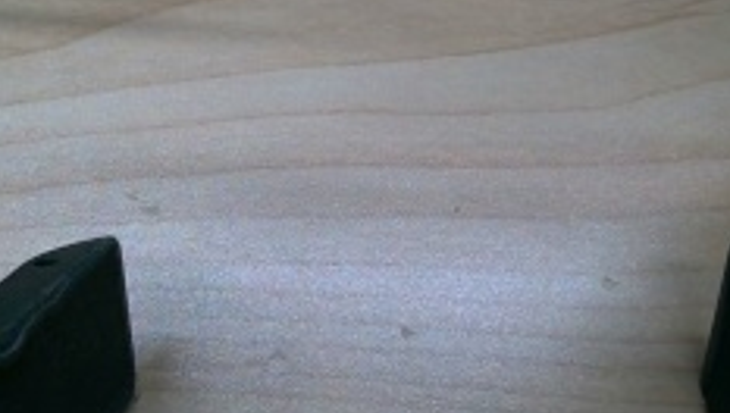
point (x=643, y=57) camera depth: 130 mm
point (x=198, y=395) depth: 97 mm
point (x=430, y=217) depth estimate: 112 mm
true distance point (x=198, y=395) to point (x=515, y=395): 46 mm
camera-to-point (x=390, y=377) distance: 99 mm
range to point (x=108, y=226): 111 mm
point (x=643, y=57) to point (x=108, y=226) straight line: 101 mm
